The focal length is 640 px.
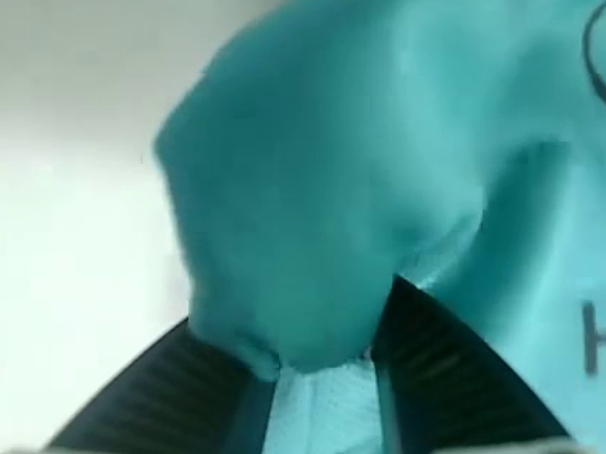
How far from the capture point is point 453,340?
10.9 cm

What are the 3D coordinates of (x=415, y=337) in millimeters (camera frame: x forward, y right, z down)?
(110, 19, 19)

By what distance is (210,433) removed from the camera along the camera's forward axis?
0.091 metres

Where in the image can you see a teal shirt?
(460,129)

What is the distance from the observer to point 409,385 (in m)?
0.098

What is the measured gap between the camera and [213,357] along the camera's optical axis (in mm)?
109

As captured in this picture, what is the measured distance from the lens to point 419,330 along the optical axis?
4.44 inches

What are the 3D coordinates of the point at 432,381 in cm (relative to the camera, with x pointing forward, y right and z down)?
(9.8, 2.0, 2.4)

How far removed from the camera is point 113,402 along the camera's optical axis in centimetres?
9.6

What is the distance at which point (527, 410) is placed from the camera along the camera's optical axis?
0.298 feet

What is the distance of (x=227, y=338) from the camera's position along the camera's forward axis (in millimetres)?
116
